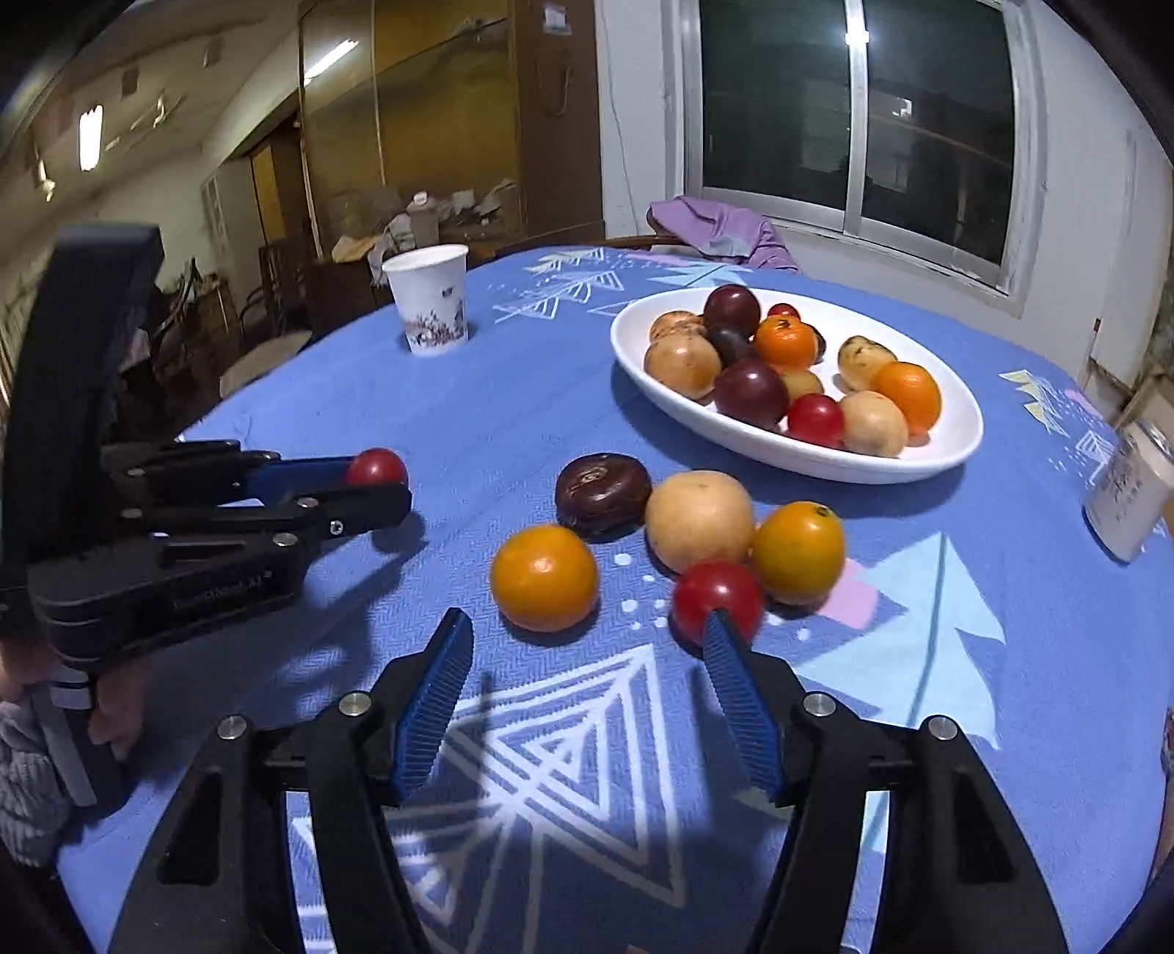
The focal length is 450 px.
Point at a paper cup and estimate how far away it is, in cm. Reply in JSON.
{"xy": [425, 279], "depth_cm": 30.2}
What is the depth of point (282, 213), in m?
2.548
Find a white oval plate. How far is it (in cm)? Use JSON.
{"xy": [955, 435], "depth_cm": 20.5}
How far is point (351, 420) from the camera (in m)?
0.276
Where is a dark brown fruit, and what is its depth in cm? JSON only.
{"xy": [601, 492], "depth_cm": 18.3}
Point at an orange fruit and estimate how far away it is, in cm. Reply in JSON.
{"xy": [544, 574], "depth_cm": 14.3}
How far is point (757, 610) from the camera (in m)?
0.137
